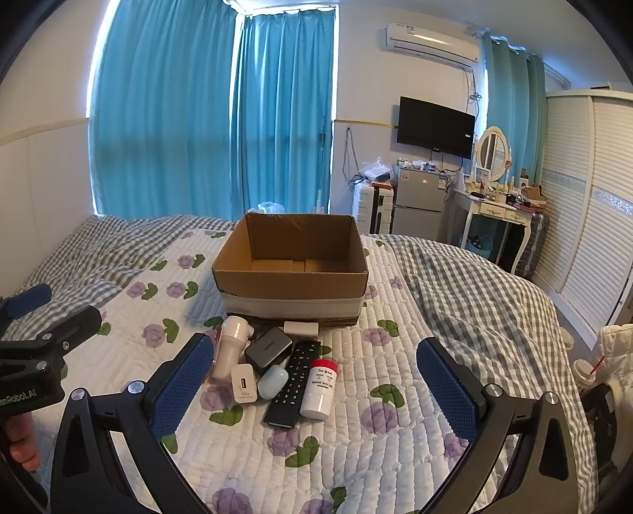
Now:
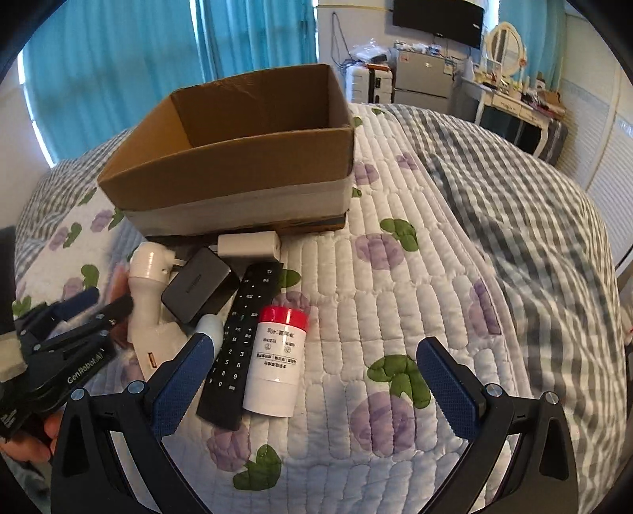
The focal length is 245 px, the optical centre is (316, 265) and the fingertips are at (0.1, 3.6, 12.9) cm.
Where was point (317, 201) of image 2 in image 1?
[344, 308]
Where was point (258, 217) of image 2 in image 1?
[309, 314]
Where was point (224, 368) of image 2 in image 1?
[286, 393]
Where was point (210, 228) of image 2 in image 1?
[279, 316]
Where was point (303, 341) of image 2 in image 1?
[335, 379]
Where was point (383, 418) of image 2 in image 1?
[379, 414]
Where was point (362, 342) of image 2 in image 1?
[367, 380]
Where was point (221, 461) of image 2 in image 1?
[277, 451]
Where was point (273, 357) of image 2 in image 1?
[322, 382]
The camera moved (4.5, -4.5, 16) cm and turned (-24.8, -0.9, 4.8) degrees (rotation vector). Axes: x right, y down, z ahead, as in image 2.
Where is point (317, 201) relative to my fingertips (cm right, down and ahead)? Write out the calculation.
Same point in image 1: (344, 308)
Lens distortion: small
Without the rotation = (344, 308) rotated by (24.8, 0.9, -4.8) degrees = (348, 197)
Shift in x = 348 − 317 = 31 px
Pixels from centre = 348 − 316 = 32 px
Depth = (focal length × move right − pixels from centre × move ahead) ÷ shift = (245 × 4.5 − 32 × 16) ÷ 31 = (1102.5 − 512) ÷ 31 = 590.5 ÷ 31 = 19.0 cm
Right of the camera = (x − centre x) × depth ÷ focal length = (317 − 316) × 19.0 ÷ 245 = 0.1 cm
Down from the camera = (y − centre y) × depth ÷ focal length = (201 − 265) × 19.0 ÷ 245 = -5.0 cm
From the fingertips = (right, down, depth) − fingertips = (0.1, -5.0, 19.0) − (0.1, 3.6, 12.9) = (0.0, -8.6, 6.1) cm
Between the fingers? no
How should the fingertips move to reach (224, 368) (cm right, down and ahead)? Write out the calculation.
Same point in image 1: (286, 393)
Lens distortion: too large to triangulate
Depth by eye ≈ 16.5 cm
Right of the camera ≈ -7.0 cm
Down from the camera ≈ 7.8 cm
From the fingertips = (right, down, depth) − fingertips = (-7.0, 7.8, 16.5) − (0.1, 3.6, 12.9) = (-7.1, 4.2, 3.6) cm
Between the fingers? no
